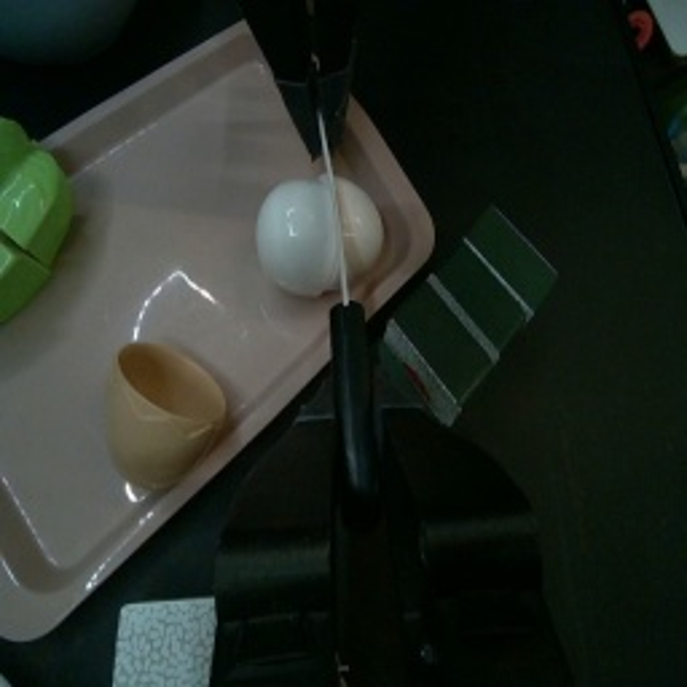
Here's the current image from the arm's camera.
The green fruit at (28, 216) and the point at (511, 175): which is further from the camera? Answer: point at (511, 175)
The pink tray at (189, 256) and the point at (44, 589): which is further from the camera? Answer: pink tray at (189, 256)
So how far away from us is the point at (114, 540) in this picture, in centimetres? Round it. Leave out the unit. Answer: 16
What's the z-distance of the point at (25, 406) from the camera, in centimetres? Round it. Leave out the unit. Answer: 18
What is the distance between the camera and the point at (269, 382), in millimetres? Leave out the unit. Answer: 189
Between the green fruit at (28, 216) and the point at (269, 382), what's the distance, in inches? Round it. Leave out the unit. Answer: 5
